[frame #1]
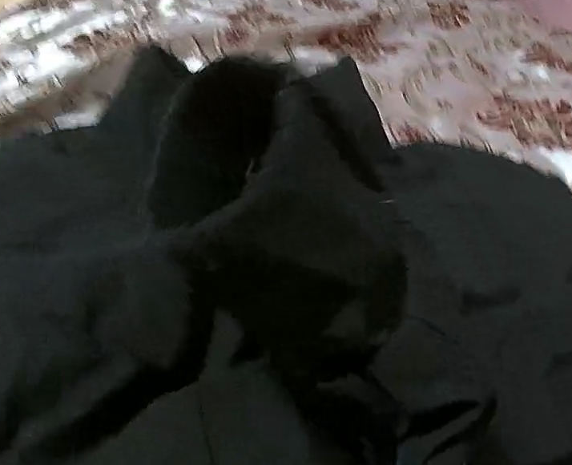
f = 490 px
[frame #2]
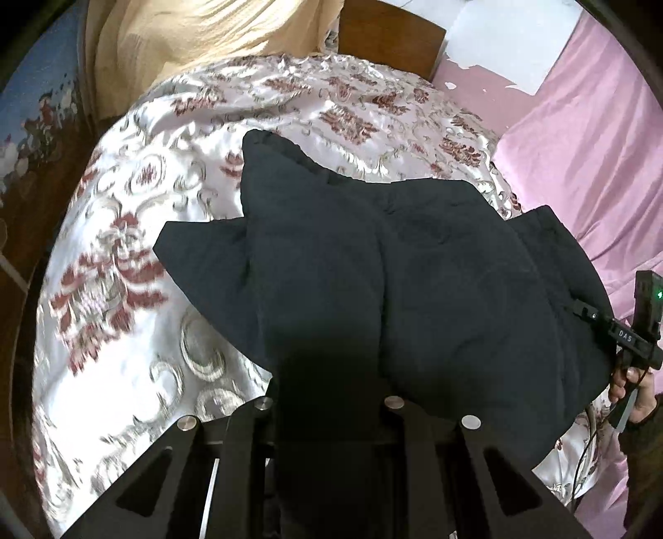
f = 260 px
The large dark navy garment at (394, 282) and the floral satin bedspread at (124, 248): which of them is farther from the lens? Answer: the floral satin bedspread
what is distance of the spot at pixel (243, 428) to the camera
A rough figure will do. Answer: approximately 67 millimetres
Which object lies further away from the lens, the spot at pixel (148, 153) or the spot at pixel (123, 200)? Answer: the spot at pixel (148, 153)
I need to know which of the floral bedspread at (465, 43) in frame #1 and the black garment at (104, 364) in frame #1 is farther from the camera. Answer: the floral bedspread
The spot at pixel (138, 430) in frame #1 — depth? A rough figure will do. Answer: approximately 163 millimetres
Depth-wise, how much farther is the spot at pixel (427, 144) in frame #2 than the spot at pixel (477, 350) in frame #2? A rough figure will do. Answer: approximately 469 millimetres
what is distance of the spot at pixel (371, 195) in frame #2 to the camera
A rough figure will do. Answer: approximately 189 millimetres
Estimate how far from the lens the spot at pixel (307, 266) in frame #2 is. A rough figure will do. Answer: approximately 134 millimetres
